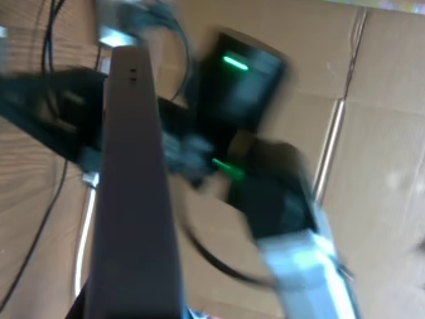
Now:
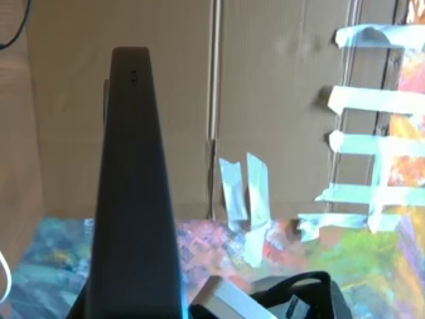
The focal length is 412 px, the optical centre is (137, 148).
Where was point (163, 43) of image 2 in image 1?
hidden
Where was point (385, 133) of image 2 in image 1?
out of view
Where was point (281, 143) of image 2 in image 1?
[376, 278]
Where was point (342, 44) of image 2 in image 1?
out of view
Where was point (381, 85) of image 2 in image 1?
out of view
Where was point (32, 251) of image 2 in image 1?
hidden
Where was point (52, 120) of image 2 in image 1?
hidden
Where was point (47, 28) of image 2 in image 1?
hidden
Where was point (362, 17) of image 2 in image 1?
out of view
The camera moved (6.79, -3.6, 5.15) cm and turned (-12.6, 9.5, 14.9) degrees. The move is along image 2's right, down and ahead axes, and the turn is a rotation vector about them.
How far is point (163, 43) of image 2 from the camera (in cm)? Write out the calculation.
Same point in image 1: hidden, so can't triangulate
Estimated depth ≈ 94.4 cm
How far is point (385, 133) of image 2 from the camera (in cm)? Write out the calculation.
Same point in image 1: out of view, so can't triangulate
Estimated depth ≈ 98.7 cm
